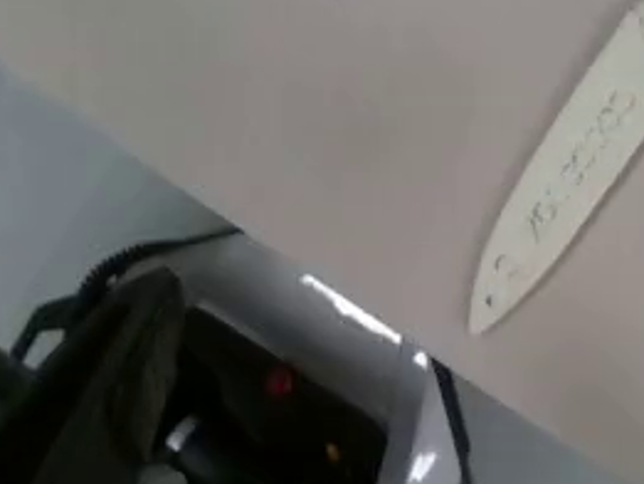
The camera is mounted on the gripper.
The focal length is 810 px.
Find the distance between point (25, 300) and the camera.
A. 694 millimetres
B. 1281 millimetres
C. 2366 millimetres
B
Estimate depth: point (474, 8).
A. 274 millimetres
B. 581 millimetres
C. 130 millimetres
A
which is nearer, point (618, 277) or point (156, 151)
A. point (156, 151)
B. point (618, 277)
B
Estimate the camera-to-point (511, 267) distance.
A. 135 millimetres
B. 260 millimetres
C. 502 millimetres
B
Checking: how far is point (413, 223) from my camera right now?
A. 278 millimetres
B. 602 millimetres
A
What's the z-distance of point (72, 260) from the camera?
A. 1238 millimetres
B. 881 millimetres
A
